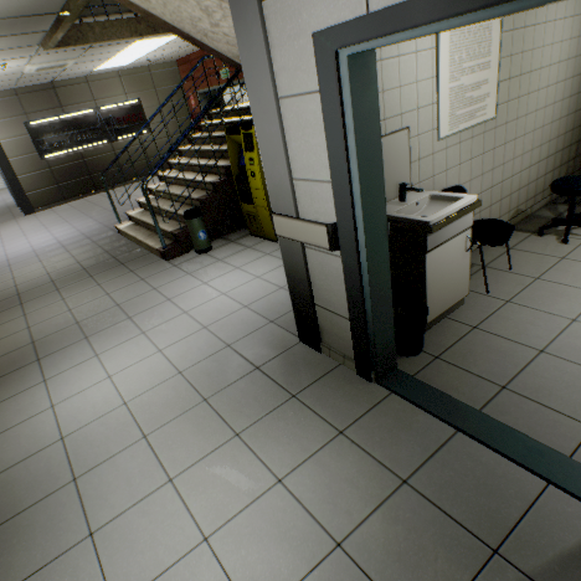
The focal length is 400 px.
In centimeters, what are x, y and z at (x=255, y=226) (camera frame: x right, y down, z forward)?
(-55, -98, 612)

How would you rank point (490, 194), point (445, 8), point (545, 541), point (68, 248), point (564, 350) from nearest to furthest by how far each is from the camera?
point (445, 8) < point (545, 541) < point (564, 350) < point (490, 194) < point (68, 248)

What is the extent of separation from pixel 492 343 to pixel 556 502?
1298mm

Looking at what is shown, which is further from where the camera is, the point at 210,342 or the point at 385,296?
the point at 210,342

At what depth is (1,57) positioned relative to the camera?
6810mm

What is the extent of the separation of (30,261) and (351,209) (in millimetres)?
7395

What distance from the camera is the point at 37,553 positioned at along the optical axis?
2.16 m

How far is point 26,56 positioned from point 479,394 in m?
9.01

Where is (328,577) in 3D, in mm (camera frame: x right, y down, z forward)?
(174, 1336, 1809)

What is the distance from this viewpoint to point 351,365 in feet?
9.96

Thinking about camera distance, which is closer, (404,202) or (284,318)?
(404,202)

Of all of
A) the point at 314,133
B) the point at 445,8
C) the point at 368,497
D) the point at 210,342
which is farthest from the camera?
the point at 210,342

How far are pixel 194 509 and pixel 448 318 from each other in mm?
2474

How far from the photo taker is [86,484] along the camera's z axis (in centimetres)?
252

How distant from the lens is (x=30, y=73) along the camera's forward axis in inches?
363

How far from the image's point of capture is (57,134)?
1190cm

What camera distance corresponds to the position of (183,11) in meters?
4.12

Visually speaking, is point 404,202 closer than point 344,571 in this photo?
No

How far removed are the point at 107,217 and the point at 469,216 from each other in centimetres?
871

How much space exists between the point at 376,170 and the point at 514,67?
2840 mm

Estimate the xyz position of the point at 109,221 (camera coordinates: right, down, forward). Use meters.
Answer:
(-4.19, -1.59, 9.12)

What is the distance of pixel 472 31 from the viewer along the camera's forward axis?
3.46 metres

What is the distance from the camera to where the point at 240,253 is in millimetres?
5723
